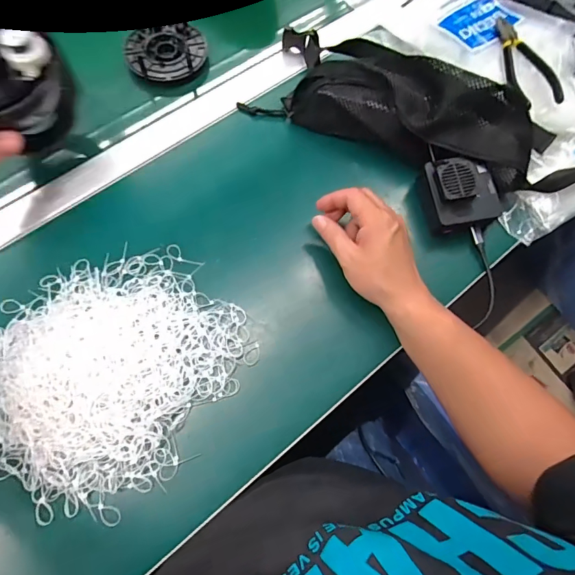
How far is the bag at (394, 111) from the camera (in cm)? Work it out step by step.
Edge pixels: (281, 48), (548, 131)
Physical size across the view: about 33.1 cm
Size in pixels = sqrt((548 - 281)^2 + (131 - 48)^2) = 280 px
Focal length: about 420 px
Depth = focal length * physical size / size in pixels = 420 * 33.1 / 280 = 49.6 cm
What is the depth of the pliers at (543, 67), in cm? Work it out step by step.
Edge pixels: (494, 24), (564, 99)
Physical size across the view: about 12.3 cm
Size in pixels = sqrt((564 - 494)^2 + (99 - 24)^2) = 103 px
Depth = focal length * physical size / size in pixels = 420 * 12.3 / 103 = 50.2 cm
